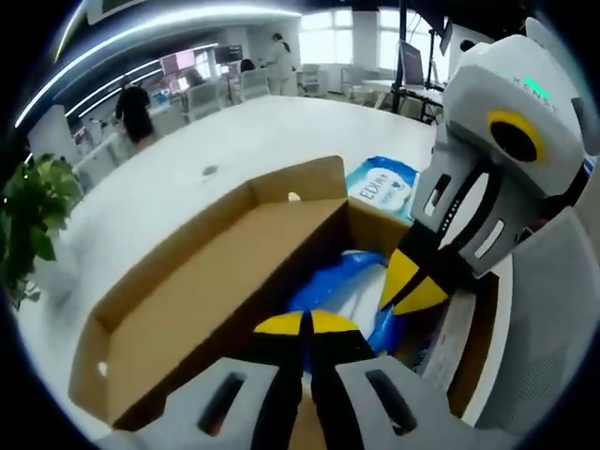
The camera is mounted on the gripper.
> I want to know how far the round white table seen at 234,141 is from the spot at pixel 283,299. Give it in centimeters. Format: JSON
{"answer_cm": 48.7}
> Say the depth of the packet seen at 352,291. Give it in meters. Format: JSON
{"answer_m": 0.150}
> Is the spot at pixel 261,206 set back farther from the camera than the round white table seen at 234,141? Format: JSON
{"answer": false}
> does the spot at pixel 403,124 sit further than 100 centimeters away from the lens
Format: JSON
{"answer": false}
